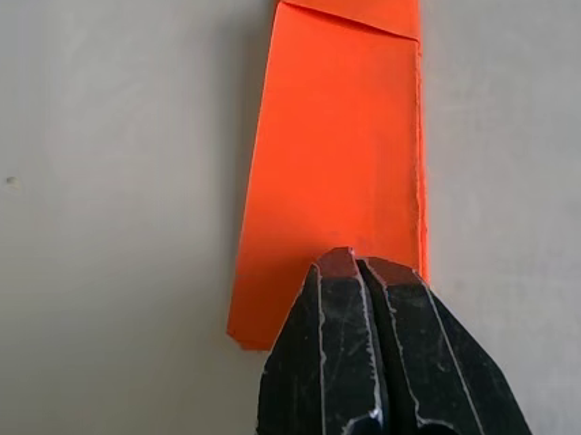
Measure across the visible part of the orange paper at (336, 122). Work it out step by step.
Physical size: about 3.6 cm
Edges: (261, 112), (422, 134)
Apparent size = sqrt((422 - 261)^2 + (134 - 112)^2) = 162 px
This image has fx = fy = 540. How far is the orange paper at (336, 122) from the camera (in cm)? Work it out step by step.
Depth = focal length * physical size / apparent size = 540 * 3.6 / 162 = 12.0 cm
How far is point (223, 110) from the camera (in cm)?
12.8
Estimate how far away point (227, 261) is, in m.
0.11
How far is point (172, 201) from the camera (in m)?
0.12
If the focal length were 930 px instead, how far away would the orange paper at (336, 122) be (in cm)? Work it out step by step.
Depth = focal length * physical size / apparent size = 930 * 3.6 / 162 = 20.7 cm
